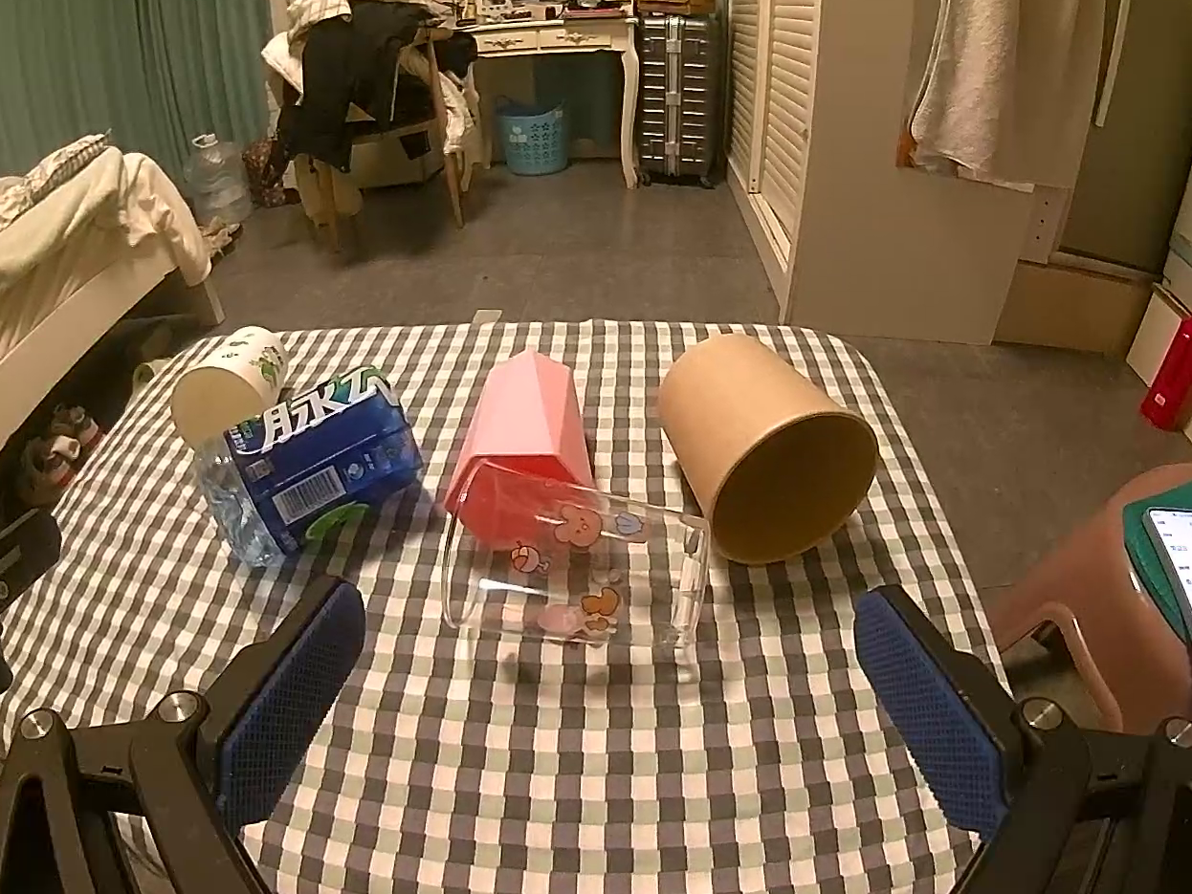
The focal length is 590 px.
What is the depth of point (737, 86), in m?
2.099
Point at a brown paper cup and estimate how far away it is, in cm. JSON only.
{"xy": [780, 464], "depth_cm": 30.9}
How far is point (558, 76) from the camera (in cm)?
231.8
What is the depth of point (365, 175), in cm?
223.9
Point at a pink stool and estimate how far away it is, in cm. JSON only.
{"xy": [1088, 619], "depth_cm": 32.9}
